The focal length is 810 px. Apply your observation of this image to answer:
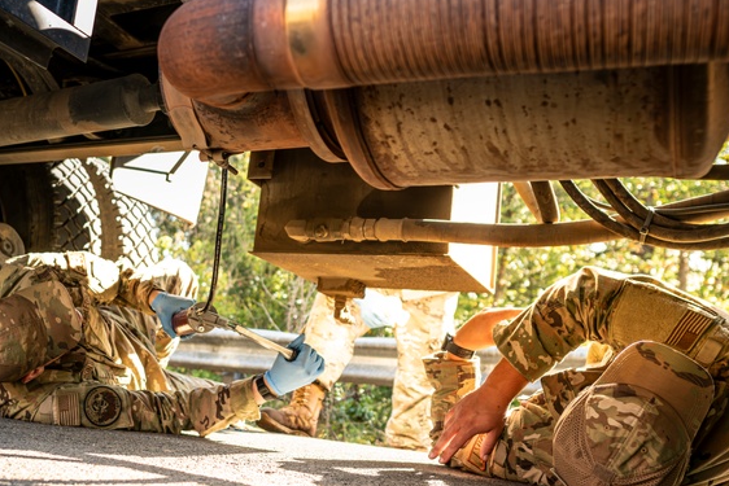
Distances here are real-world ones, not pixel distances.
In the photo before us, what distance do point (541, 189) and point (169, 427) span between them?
1.70 m

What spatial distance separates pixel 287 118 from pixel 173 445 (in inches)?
61.5

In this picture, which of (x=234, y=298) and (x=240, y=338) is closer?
(x=240, y=338)

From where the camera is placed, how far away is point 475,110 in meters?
1.41

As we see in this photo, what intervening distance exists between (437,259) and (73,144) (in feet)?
4.56

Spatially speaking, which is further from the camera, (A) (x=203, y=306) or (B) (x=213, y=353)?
(B) (x=213, y=353)

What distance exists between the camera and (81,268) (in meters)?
3.25

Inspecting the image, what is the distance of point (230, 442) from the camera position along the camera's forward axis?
9.81ft

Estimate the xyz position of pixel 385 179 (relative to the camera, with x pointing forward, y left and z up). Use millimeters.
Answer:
(1563, -38, 121)

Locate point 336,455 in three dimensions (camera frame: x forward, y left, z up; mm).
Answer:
(2935, 104, -767)

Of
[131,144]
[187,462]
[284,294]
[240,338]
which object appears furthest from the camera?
[284,294]

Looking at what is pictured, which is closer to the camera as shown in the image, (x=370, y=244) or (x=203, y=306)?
(x=370, y=244)

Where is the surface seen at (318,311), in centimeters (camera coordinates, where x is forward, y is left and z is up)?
(420, 24, -36)

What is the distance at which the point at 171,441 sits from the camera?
277 cm

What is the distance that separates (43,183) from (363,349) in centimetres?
237

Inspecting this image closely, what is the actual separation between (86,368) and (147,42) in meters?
1.52

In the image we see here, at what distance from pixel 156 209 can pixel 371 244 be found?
1.98 meters

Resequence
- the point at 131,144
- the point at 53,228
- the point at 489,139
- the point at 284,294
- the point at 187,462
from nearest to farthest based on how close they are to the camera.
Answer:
the point at 489,139
the point at 187,462
the point at 131,144
the point at 53,228
the point at 284,294

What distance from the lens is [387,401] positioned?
8.32 metres

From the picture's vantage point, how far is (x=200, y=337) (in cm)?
556

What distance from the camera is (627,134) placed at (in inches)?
53.2

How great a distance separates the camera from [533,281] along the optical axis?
9.14 m

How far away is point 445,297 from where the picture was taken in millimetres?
4307
